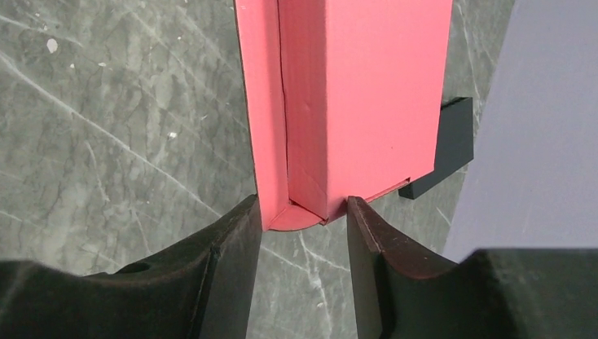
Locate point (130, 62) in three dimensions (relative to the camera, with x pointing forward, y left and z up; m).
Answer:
(0.259, 0.121, 0.077)

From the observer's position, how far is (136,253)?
28.7cm

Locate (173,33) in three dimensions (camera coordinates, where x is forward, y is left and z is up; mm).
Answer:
(273, 96, 105)

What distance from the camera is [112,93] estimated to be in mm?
257

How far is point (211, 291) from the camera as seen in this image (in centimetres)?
7.9

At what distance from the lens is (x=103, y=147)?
0.259 metres

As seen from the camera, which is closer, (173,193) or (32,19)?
(32,19)

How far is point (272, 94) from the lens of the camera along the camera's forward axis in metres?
0.138

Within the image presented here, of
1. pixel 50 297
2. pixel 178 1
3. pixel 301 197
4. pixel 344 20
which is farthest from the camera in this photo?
pixel 178 1

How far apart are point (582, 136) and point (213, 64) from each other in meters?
0.510

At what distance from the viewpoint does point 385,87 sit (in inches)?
5.60

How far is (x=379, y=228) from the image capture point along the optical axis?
0.103 m

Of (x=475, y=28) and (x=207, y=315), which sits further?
(x=475, y=28)

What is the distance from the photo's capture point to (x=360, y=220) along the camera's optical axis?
0.110 meters

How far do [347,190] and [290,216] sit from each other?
27 mm

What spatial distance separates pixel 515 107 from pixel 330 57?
1.825ft

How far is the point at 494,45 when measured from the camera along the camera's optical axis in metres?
0.570

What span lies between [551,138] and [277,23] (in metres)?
0.539

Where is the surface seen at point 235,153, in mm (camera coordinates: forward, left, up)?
(323, 57, 14)

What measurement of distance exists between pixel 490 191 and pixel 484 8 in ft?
0.952

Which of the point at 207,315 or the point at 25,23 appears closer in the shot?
the point at 207,315

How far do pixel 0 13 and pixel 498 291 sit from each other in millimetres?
286

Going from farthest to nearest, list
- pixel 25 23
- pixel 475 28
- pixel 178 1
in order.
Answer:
pixel 475 28 → pixel 178 1 → pixel 25 23
